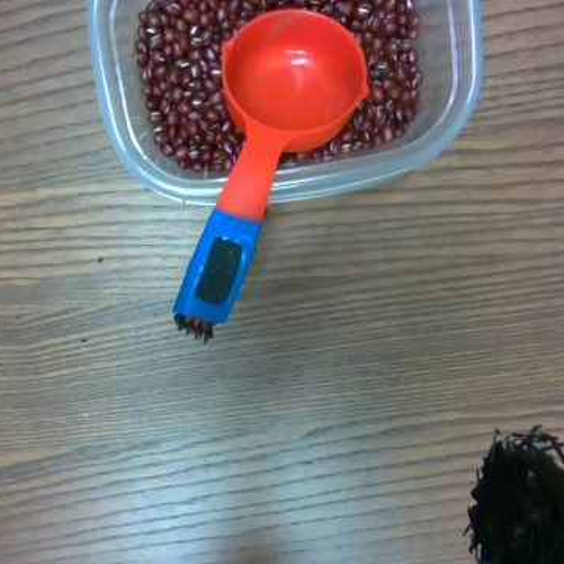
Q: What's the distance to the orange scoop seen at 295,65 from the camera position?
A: approx. 24.6 cm
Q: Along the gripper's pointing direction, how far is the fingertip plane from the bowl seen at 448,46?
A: approx. 16.5 cm
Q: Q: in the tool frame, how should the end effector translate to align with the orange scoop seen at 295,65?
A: right: 2.7 cm, up: 6.4 cm
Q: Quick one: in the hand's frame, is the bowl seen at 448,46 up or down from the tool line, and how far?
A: up: 7.2 cm
